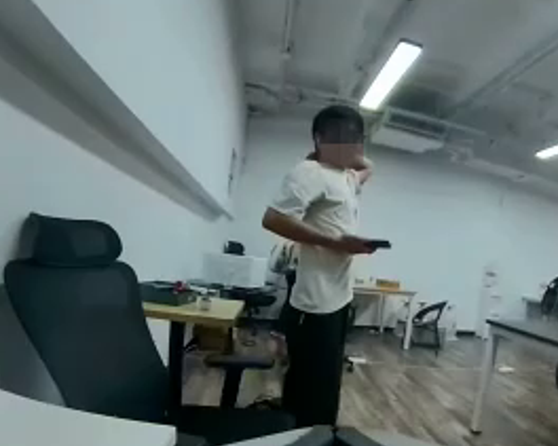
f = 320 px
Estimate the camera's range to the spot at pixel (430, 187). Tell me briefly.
About 4.53 meters.
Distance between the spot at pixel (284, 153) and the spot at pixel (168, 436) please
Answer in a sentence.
They're about 4.47 meters apart.
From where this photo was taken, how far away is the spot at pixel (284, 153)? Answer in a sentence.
I'd estimate 4.64 meters.
